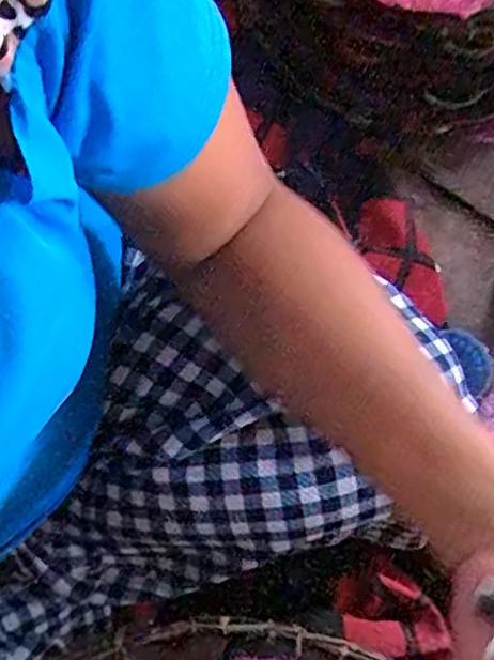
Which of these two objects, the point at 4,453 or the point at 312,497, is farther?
the point at 312,497

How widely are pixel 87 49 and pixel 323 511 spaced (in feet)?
0.959

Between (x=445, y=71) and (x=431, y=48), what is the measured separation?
2.9cm

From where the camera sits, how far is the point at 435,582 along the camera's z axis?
532 mm

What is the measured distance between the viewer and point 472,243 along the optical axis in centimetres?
62.2

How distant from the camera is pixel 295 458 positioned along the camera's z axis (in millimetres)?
399

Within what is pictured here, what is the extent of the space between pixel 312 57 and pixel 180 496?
1.239 ft

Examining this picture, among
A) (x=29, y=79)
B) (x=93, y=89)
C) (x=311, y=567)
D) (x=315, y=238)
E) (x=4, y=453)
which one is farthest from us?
(x=311, y=567)

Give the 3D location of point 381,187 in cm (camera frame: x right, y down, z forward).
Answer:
(12.9, -13.7, 64.4)

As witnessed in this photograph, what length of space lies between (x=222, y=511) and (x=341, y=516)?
7.1cm

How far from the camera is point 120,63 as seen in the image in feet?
0.735

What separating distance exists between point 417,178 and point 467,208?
0.179 feet

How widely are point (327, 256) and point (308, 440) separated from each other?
0.117 meters

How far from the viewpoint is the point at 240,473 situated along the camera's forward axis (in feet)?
1.336

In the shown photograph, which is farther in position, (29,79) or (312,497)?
(312,497)

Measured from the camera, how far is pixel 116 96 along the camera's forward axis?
9.06 inches

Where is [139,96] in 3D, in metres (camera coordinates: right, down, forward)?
(-0.038, -0.083, 0.237)

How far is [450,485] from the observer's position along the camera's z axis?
0.294 meters

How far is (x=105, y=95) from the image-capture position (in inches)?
8.94

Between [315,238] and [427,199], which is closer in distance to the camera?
[315,238]

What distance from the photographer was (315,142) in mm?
645

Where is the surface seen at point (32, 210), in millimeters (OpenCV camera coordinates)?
(-74, -41, 233)

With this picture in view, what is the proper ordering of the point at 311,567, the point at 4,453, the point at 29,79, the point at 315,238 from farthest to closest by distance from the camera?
1. the point at 311,567
2. the point at 315,238
3. the point at 4,453
4. the point at 29,79
